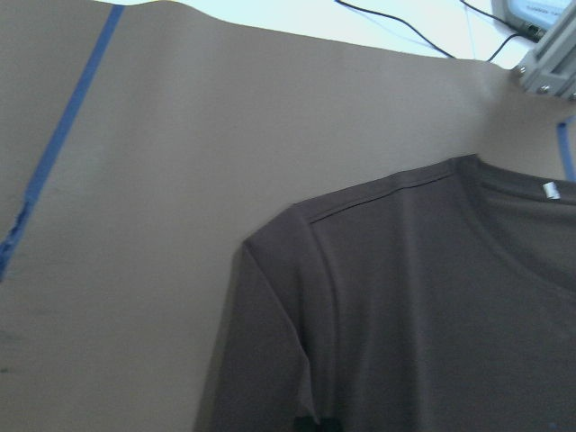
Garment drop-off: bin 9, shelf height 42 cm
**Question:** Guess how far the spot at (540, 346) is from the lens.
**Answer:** Roughly 28.4 cm

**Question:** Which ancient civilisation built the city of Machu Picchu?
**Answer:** The Inca civilisation

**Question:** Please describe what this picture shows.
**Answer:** A dark garment is laid out on a greyish-brown surface marked with blue strips, with a thin black cable and part of a metallic object near the top edge.

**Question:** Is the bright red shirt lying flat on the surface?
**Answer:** The shirt lying on the surface is dark grey, not bright red.

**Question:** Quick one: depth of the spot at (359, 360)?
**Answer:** Roughly 25.9 cm

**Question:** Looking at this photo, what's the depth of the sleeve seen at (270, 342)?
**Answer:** Roughly 25.5 cm

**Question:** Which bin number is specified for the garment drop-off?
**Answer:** Bin 9

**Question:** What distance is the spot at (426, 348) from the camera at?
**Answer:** Roughly 26.8 cm

